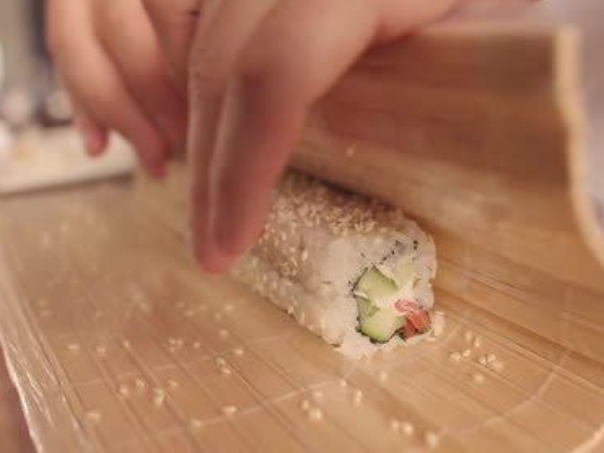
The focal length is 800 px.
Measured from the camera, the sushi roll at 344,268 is 28.3 centimeters away.
